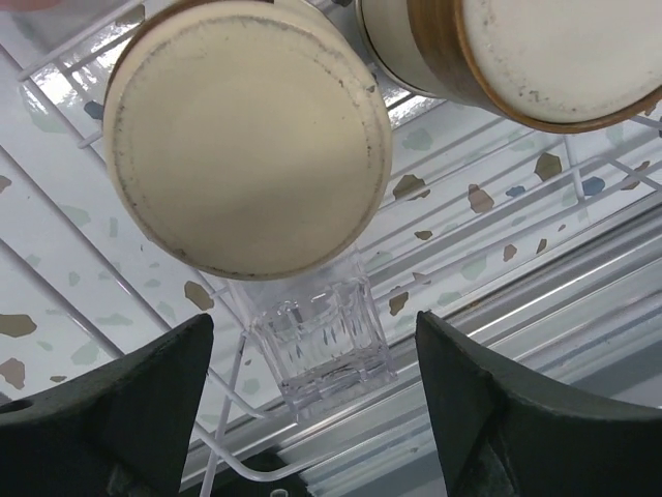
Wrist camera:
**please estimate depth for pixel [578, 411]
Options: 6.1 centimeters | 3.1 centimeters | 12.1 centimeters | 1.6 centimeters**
6.1 centimeters

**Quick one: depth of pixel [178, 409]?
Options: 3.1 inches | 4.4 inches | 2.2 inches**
4.4 inches

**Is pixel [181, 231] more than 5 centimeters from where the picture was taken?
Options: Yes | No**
Yes

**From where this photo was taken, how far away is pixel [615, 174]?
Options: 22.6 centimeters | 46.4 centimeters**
22.6 centimeters

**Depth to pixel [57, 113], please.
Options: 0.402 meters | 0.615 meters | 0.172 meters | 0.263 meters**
0.172 meters

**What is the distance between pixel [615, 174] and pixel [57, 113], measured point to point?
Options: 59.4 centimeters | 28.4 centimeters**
28.4 centimeters

